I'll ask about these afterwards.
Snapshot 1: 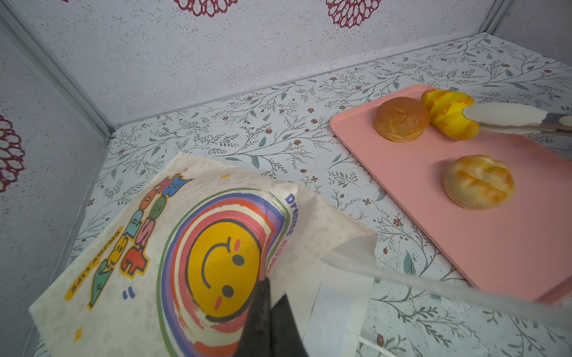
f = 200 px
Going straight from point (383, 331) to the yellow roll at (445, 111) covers thirty-six centimetres.
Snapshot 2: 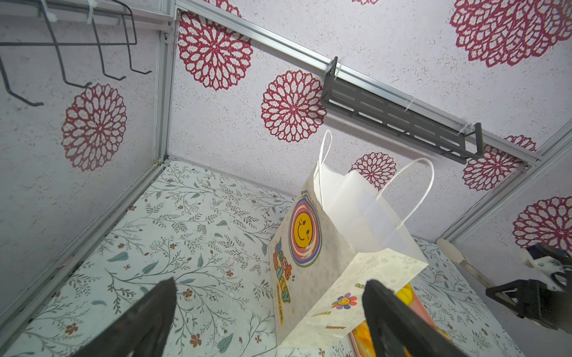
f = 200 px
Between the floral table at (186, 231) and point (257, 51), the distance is forty-eight centimetres.
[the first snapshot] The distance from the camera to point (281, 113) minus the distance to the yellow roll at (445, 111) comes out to thirteen centimetres.
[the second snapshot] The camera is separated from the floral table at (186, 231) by forty-nine centimetres.
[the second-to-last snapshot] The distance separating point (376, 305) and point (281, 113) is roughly forty centimetres.
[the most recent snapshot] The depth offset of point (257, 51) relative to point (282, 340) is twenty centimetres.
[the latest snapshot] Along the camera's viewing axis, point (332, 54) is fifty-five centimetres out.
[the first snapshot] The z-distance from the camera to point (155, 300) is thirteen centimetres.
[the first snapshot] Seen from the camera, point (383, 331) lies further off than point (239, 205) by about ten centimetres.
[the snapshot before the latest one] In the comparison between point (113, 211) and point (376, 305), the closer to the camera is point (376, 305).
